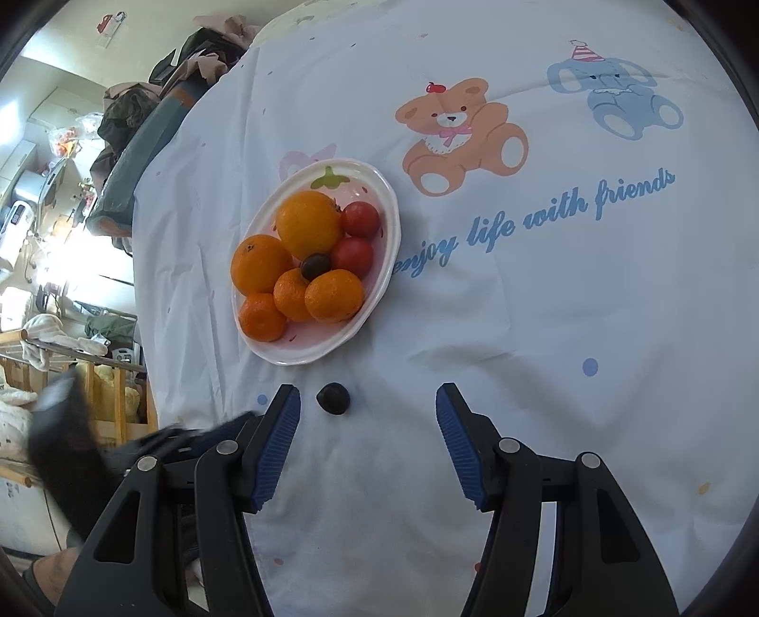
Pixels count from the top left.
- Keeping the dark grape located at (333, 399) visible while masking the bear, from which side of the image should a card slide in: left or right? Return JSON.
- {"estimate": "right"}
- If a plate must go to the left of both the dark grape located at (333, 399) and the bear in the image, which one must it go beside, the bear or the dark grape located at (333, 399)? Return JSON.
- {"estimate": "the dark grape"}
